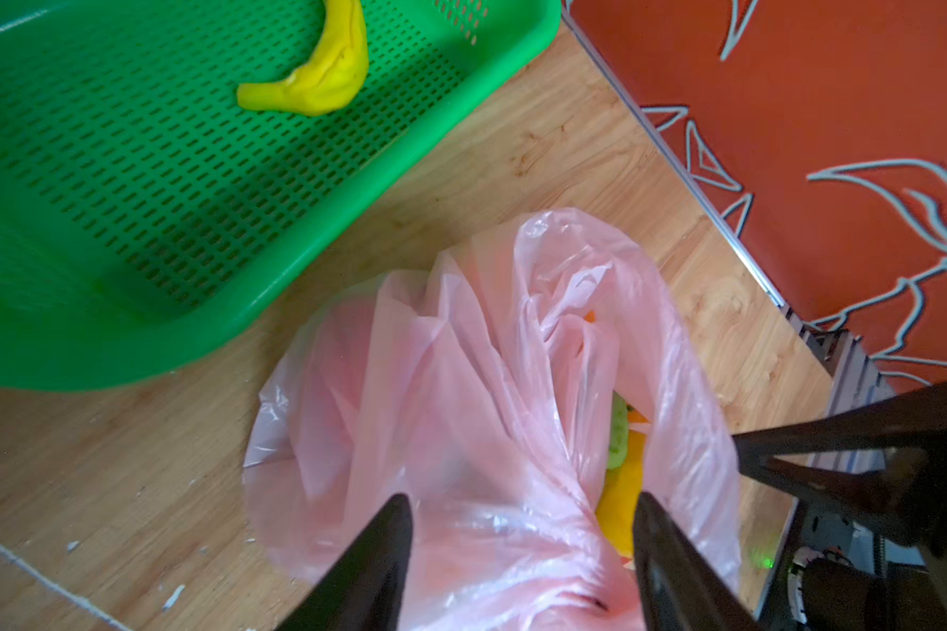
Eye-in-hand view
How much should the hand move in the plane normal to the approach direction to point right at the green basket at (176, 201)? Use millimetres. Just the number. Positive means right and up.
[-210, 43]
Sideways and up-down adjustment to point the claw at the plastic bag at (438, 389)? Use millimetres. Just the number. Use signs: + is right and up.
[-29, 3]
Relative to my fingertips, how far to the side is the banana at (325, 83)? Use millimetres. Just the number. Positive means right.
-132
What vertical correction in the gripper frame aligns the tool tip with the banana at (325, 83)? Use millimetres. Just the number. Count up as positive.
106
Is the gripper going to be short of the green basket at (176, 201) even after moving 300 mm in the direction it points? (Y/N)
N
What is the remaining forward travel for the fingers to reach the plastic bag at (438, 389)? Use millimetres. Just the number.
45
